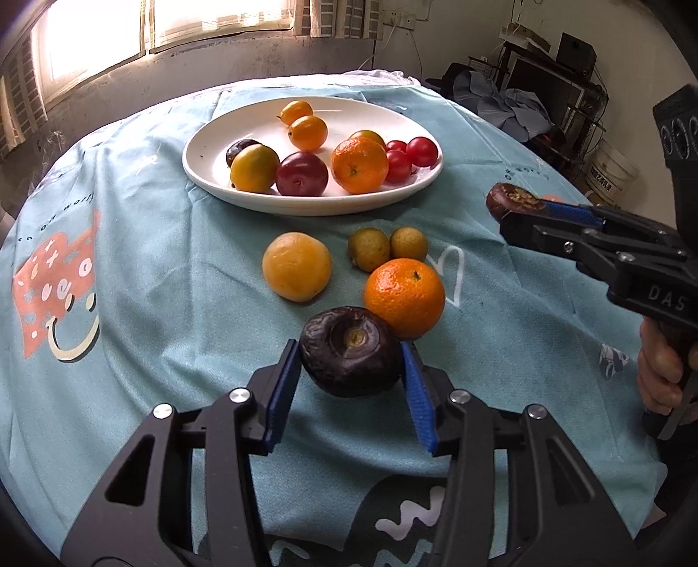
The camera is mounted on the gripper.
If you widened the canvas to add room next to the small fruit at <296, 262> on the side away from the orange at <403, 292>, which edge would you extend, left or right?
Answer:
left
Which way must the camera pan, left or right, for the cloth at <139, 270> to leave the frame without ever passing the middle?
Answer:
right
